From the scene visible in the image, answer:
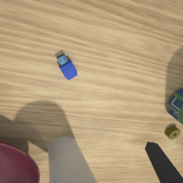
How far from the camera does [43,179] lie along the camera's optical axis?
0.34m

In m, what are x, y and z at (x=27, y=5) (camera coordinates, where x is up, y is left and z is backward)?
(0.095, 0.070, -0.180)

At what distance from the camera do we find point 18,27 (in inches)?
7.36

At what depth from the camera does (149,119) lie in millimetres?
351

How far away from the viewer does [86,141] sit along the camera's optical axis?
320 millimetres

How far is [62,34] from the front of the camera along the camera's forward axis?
209 millimetres

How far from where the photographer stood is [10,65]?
0.20 m

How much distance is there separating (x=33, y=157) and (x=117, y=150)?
174mm

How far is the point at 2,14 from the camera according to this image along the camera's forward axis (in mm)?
175

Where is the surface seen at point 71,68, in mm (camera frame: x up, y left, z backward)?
(31, 27, -226)

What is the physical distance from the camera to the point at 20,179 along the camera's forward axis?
0.29m

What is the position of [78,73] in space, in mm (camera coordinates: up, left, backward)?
(27, 19, -244)

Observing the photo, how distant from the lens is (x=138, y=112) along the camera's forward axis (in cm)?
32.9

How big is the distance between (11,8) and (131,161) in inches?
15.14
